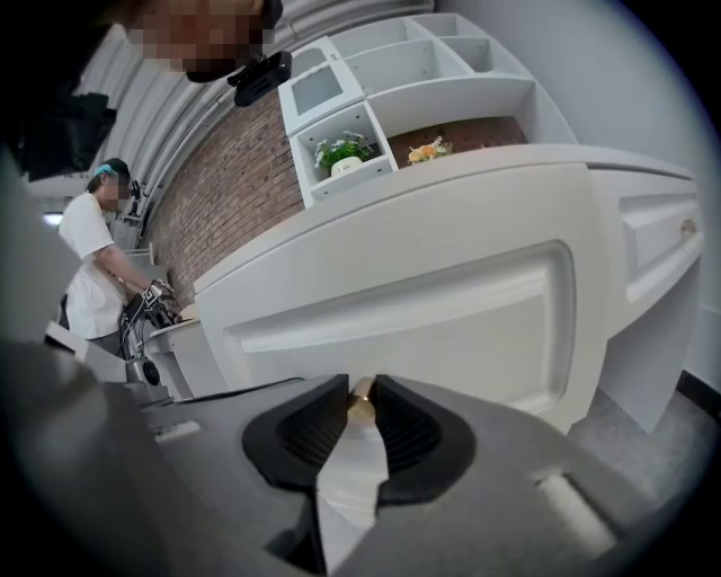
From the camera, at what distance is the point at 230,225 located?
95.0 centimetres

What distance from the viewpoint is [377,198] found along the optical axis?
0.300ft

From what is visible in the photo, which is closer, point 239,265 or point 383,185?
point 383,185

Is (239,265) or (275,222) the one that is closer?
(239,265)

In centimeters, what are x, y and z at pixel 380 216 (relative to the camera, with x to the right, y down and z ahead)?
(1.1, -4.3, 9.3)

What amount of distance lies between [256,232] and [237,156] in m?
0.666

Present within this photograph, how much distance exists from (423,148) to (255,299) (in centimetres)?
56.7

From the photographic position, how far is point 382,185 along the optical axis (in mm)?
90

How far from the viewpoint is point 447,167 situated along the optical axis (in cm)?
7.8

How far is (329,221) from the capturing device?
10.2 centimetres

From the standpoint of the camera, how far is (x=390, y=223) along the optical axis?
0.092 meters

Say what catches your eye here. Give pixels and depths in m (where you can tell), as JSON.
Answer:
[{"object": "white shirt", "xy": [87, 229]}, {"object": "brick wall", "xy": [224, 191], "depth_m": 0.926}, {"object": "drawer", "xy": [451, 328]}, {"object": "small brass knob", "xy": [362, 405], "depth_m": 0.095}]

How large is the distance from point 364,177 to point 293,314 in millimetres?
503

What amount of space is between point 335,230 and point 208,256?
1526 mm

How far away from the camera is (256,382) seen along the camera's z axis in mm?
148

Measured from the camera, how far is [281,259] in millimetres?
116

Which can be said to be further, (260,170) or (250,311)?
(260,170)

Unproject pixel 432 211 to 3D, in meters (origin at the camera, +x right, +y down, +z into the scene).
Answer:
(0.039, -0.044, 0.085)
